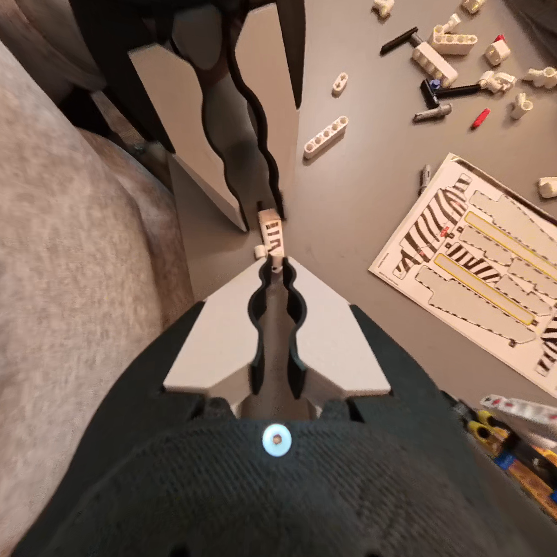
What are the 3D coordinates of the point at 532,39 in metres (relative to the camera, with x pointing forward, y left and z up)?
(0.179, -0.194, 0.183)

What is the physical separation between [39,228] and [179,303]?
3.45 inches

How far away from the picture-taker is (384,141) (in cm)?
17.7

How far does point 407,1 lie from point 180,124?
0.22 metres

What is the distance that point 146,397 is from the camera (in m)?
0.06

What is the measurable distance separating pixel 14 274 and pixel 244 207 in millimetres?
133

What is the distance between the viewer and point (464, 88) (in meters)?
0.17

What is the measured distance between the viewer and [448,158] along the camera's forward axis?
0.555ft

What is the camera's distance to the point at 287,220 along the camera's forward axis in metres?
0.17

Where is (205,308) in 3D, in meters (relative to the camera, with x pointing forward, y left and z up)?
(0.092, 0.029, -0.012)

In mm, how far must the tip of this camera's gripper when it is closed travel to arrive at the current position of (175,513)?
126

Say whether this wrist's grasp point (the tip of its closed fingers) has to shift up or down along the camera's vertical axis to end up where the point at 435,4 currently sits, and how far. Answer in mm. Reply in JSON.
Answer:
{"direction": "up", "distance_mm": 205}

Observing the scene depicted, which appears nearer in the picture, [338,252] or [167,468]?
[167,468]

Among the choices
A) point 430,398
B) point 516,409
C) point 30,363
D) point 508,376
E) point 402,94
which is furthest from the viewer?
point 402,94

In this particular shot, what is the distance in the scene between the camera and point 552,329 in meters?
0.16

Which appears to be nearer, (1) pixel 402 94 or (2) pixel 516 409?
(2) pixel 516 409

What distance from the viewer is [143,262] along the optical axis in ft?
0.52

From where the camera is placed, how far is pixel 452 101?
0.18 m

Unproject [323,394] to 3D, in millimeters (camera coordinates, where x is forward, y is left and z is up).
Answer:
(69, -13, -34)

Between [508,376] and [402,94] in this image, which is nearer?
[508,376]

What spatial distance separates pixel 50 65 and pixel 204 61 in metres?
0.15

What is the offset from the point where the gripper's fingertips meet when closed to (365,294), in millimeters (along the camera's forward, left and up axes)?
(12, -61, -26)

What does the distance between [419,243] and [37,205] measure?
23.3 centimetres

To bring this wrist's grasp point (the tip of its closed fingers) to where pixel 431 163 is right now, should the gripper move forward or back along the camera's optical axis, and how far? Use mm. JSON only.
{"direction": "forward", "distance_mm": 21}

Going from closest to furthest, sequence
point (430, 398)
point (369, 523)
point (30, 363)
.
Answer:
point (369, 523) → point (430, 398) → point (30, 363)

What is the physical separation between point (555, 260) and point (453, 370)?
0.337ft

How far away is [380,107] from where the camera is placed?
18.0 centimetres
